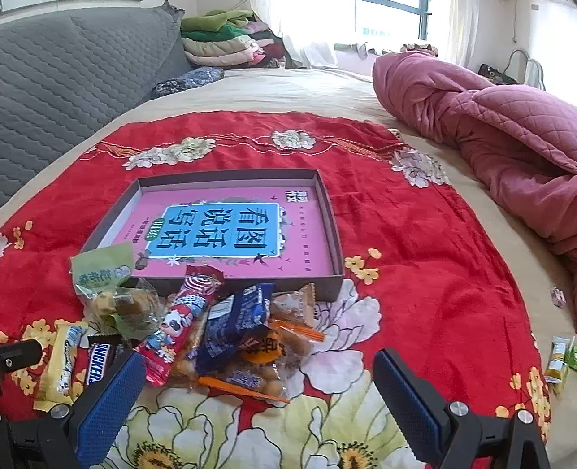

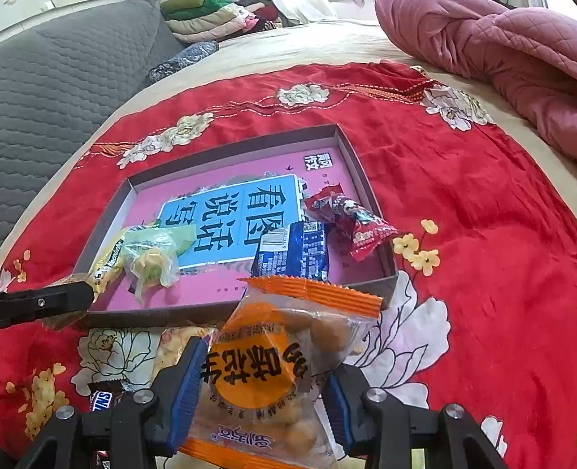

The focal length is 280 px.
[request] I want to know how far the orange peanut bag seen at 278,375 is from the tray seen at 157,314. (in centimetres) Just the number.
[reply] 13.8
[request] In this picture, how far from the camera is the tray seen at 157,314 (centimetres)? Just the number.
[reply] 18.0
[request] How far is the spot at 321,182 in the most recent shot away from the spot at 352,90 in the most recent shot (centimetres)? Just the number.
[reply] 26.4
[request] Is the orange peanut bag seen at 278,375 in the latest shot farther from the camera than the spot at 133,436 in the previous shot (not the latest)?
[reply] No.
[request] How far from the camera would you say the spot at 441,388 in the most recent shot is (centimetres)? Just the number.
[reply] 12.9
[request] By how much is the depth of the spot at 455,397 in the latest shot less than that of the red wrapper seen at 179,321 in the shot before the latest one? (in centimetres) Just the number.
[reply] 6.3
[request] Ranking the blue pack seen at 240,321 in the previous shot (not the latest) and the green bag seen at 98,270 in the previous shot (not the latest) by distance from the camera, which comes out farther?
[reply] green bag
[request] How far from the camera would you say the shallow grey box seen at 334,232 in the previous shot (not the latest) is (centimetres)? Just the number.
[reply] 30.8
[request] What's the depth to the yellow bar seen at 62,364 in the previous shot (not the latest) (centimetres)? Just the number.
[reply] 15.7
